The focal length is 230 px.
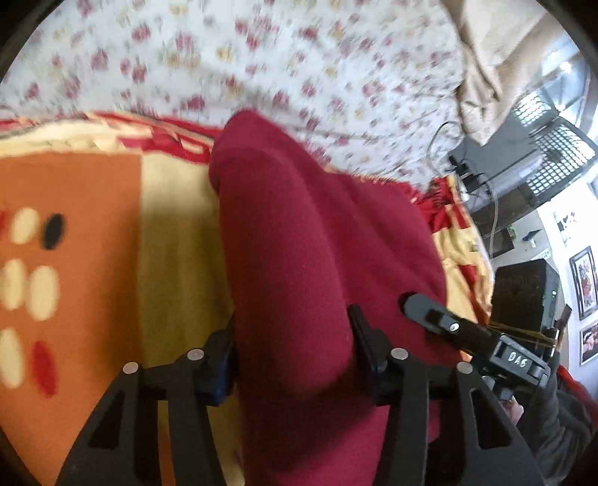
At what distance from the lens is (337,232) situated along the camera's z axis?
140 mm

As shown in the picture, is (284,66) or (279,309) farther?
(284,66)

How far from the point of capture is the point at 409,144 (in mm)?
466

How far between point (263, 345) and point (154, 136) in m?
0.257

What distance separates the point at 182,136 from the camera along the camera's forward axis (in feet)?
0.748

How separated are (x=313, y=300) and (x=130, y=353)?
123mm

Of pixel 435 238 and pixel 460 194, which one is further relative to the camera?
pixel 460 194

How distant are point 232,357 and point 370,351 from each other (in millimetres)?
54

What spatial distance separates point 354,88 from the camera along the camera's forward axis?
32.8 centimetres

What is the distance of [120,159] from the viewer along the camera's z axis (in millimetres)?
168

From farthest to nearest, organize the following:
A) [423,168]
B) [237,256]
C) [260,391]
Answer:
[423,168] > [237,256] > [260,391]

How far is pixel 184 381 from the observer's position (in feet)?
0.200

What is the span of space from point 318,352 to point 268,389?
0.98 inches

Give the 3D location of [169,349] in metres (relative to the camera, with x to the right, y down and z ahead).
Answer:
(-0.086, 0.066, 0.125)

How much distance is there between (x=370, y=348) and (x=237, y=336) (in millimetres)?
55

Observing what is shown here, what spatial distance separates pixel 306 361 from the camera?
78 millimetres

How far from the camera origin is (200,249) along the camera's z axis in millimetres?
178

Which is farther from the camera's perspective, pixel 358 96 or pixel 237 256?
pixel 358 96

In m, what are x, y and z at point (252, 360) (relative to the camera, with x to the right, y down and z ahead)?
(-0.019, 0.044, 0.083)

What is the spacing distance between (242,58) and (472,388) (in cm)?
36.3

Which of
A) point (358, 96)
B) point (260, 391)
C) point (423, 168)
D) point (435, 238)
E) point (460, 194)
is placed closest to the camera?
point (260, 391)

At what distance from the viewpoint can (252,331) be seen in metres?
0.087

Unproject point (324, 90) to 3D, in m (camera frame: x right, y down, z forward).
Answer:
(0.040, -0.255, 0.301)
